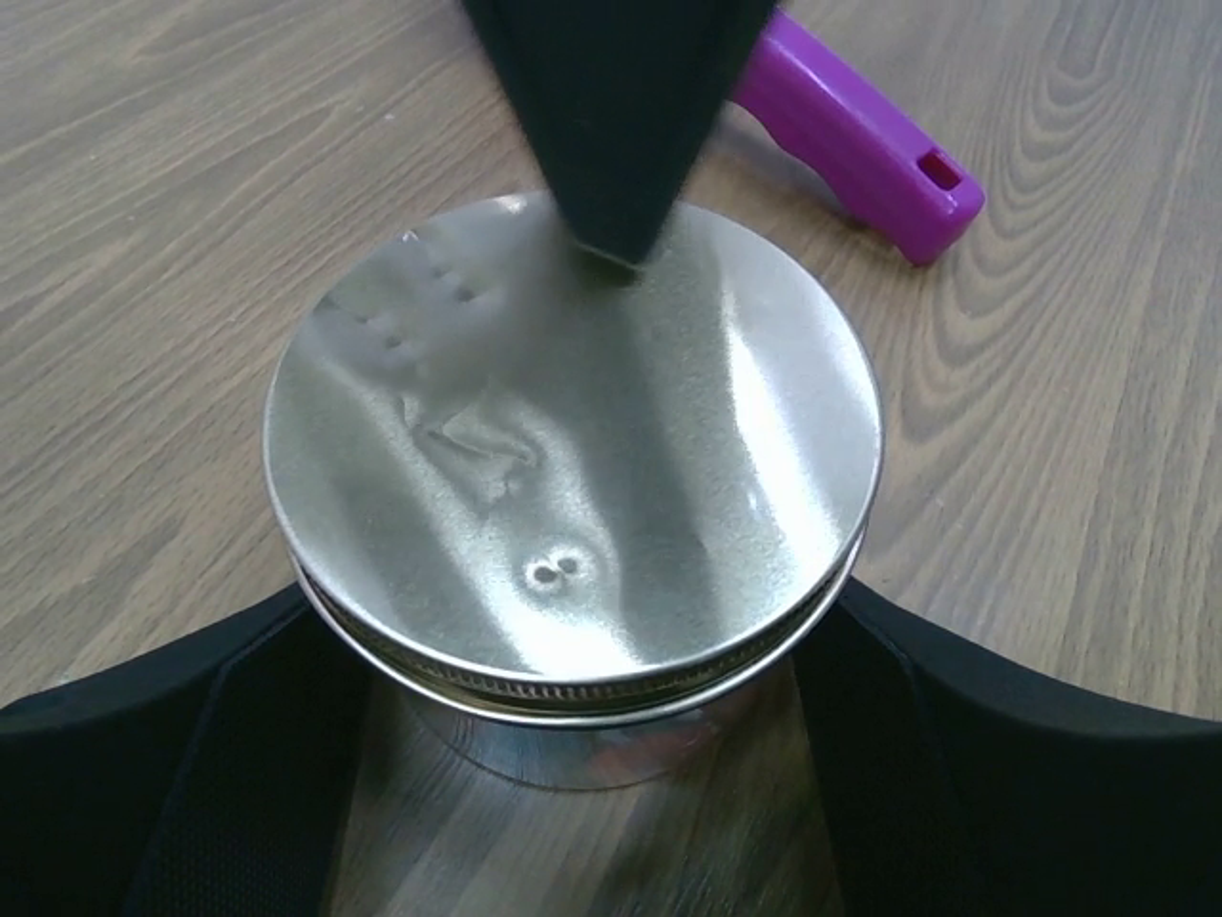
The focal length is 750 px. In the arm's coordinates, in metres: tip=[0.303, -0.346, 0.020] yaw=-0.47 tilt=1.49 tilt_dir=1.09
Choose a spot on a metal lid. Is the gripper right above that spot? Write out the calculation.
Metal lid: at (569, 488)
Spot straight below the gripper: (584, 561)
Offset right in the image ≈ -0.002 m
Offset up in the image ≈ -0.020 m (as if seen from straight overhead; perspective puts the point's pixel above the landing spot)
Image right, in the arm's axes = (cos(yaw), sin(yaw)) = (cos(-0.47), sin(-0.47)) = (0.892, -0.453)
Image up, in the arm's axes = (-sin(yaw), cos(yaw)) = (0.453, 0.892)
Move = offset right · image right + offset up · image up = -0.002 · (0.892, -0.453) + (-0.020) · (0.453, 0.892) = (-0.011, -0.017) m
New position = tip + move = (0.303, -0.346) + (-0.011, -0.017) = (0.292, -0.363) m
Length of the move = √((-0.011)² + (-0.017)²) = 0.02025 m
Lined up (within 0.02 m)? 0.02025 ≥ 0.02, so no
